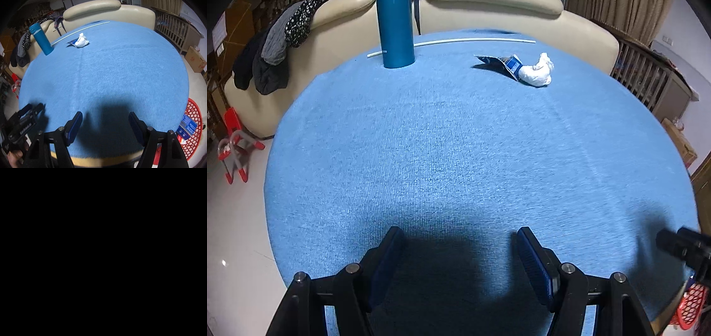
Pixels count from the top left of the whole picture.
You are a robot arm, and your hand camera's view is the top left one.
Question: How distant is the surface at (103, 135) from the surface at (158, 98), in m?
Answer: about 0.135 meters

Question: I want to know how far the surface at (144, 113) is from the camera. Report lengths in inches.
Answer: about 5.3 inches

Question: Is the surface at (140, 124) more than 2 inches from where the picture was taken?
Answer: yes

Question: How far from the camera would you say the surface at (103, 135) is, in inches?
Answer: about 5.0 inches

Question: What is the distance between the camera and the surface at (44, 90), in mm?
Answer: about 203 millimeters

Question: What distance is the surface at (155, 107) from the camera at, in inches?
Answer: about 5.3 inches

